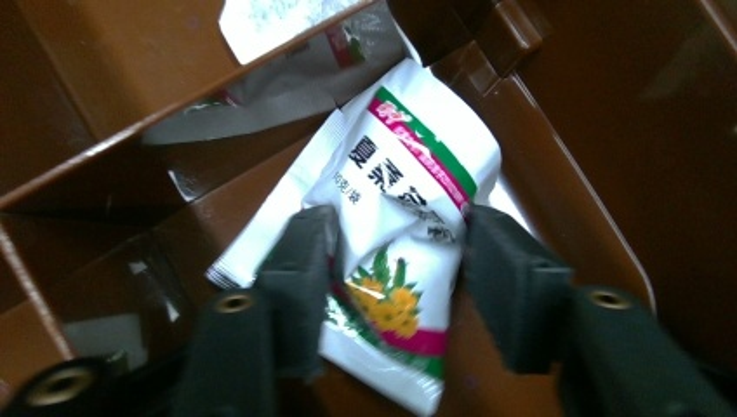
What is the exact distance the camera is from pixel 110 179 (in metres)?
0.07

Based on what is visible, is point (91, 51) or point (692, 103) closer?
point (692, 103)

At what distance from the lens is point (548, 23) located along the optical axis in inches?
3.88

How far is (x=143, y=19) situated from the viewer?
11.6 centimetres

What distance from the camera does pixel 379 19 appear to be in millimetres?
78

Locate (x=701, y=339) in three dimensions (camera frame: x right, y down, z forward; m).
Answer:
(0.096, 0.038, 0.108)

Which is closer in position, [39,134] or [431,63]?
[39,134]

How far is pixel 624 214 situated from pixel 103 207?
0.14 meters

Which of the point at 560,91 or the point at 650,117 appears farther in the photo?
the point at 560,91

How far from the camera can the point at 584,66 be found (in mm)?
96

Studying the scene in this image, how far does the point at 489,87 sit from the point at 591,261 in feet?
0.21

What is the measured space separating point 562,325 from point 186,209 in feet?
0.33

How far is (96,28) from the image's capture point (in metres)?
0.12

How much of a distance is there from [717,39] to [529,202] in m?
0.06

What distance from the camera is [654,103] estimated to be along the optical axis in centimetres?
8.5

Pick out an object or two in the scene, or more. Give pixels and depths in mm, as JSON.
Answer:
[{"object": "brown floor", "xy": [565, 183], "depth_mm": 118}, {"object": "white packet", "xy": [409, 191], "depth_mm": 84}]

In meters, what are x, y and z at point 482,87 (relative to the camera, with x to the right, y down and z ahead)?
(0.036, -0.038, 0.120)

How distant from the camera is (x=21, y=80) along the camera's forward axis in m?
0.09
